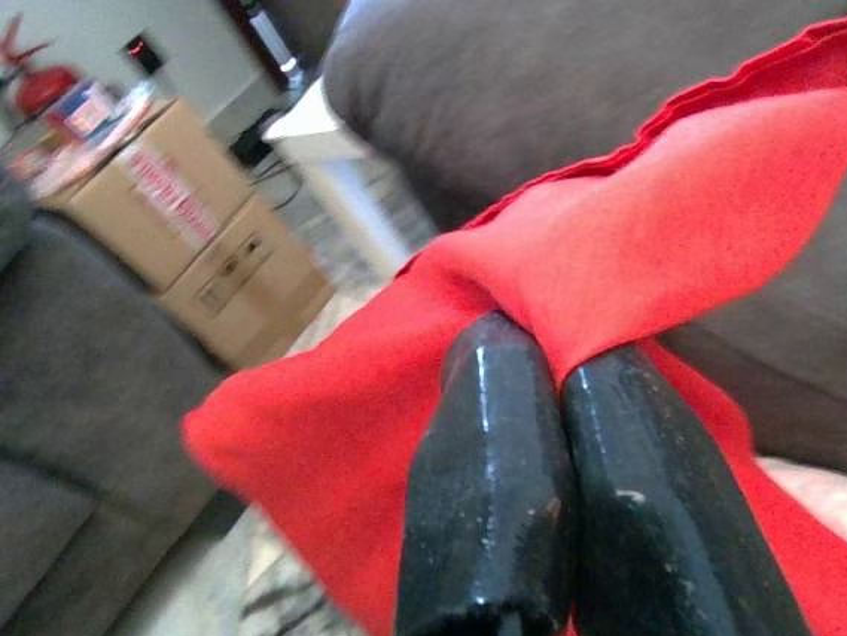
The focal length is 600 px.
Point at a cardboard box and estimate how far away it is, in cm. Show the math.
Location: (253, 291)
Edge pixels: (204, 343), (298, 241)
Size in pixels = √((298 - 204)² + (343 - 241)²) = 139 px
Physical size ≈ 23.5 cm
Depth = focal length · physical size / size in pixels = 600 · 23.5 / 139 = 101.4 cm
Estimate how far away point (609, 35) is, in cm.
26.9
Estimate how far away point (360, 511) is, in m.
0.108
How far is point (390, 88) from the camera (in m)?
0.293
